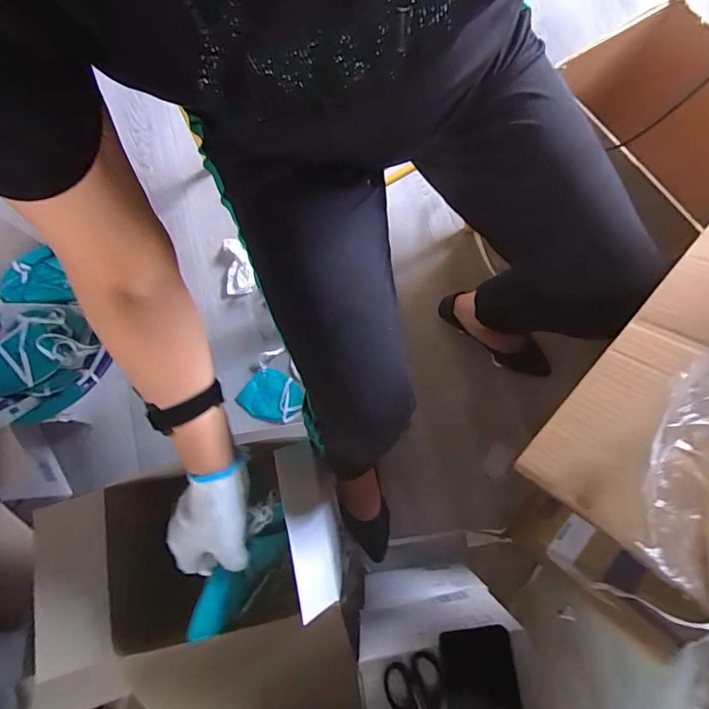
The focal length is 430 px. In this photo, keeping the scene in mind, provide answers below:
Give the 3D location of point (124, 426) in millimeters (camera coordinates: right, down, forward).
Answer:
(-491, 154, 916)

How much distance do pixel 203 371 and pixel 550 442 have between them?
344mm

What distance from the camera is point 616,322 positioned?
1.528 feet

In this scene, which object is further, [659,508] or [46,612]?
[46,612]

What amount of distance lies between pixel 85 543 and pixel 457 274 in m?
0.842

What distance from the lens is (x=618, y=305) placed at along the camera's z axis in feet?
1.525

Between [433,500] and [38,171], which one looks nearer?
[38,171]

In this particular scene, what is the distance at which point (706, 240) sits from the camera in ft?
1.495

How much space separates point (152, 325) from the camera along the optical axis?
0.374 meters

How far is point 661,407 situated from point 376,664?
0.398 meters

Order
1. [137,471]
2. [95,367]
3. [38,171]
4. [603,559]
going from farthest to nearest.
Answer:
[137,471] > [95,367] > [603,559] > [38,171]

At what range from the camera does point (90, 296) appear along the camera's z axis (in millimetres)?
347

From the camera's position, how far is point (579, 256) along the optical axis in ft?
1.558

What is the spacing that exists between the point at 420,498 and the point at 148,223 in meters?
0.742

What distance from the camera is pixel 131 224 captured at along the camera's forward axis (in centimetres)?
30.6

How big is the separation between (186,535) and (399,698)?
291mm

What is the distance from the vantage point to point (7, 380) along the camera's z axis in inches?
29.24

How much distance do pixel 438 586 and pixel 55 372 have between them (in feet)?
2.444

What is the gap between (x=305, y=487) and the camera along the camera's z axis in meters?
0.505

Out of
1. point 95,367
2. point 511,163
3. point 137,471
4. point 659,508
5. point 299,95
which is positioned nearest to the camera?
point 659,508

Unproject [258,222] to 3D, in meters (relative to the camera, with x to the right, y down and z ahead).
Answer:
(-0.100, -0.138, 0.447)

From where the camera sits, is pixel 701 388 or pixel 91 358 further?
pixel 91 358

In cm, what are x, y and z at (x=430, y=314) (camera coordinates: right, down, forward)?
(17.5, -9.2, 98.5)
